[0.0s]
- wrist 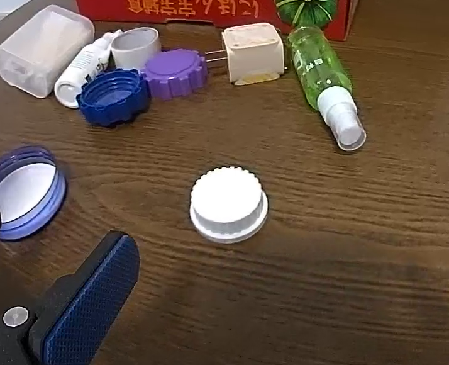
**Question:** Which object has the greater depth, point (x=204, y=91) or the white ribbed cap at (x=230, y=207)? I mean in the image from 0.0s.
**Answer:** Point (x=204, y=91)

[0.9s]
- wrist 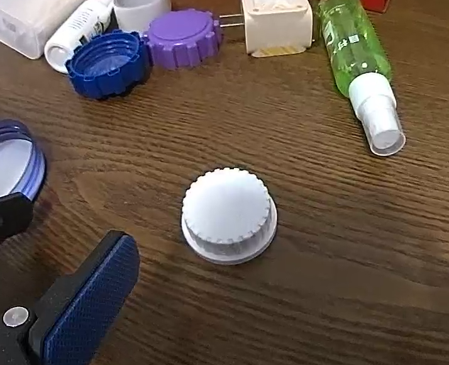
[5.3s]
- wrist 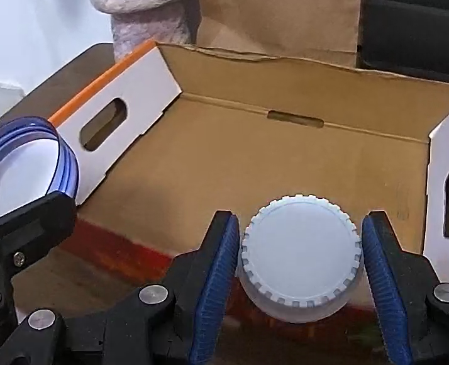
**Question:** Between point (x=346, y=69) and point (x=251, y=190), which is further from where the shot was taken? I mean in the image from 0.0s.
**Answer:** Point (x=346, y=69)

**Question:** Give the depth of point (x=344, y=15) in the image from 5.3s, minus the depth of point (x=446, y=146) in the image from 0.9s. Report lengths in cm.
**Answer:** 17.3 cm

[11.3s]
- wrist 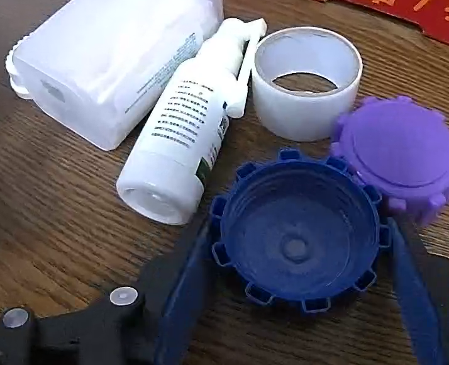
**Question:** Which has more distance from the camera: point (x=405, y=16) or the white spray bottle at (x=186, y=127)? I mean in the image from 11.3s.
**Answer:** Point (x=405, y=16)

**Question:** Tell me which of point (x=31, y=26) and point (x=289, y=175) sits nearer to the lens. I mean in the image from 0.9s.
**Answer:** Point (x=289, y=175)

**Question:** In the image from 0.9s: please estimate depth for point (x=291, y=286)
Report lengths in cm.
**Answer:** Approx. 14.9 cm

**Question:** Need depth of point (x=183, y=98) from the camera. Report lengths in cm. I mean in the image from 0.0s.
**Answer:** Approx. 28.5 cm

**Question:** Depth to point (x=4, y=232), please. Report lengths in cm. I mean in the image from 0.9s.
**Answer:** Approx. 15.2 cm

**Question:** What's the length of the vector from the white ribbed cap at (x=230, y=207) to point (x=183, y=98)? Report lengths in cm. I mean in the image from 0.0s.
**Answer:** Approx. 12.5 cm

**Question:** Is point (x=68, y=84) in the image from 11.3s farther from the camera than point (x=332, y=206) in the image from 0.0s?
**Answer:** No

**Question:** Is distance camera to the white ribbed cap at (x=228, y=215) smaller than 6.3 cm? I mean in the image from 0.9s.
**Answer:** No

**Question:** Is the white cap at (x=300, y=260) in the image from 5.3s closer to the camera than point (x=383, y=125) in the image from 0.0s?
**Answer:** Yes

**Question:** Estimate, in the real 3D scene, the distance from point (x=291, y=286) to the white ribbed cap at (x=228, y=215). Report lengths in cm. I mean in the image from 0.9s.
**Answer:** Approx. 3.8 cm

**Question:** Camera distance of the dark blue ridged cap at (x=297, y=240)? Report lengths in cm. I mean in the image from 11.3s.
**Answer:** Approx. 12.2 cm

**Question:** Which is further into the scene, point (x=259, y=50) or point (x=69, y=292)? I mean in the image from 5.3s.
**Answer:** Point (x=259, y=50)

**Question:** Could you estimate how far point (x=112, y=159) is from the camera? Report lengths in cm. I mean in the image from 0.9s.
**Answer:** Approx. 20.0 cm

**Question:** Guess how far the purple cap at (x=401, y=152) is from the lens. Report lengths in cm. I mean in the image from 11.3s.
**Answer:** Approx. 12.3 cm

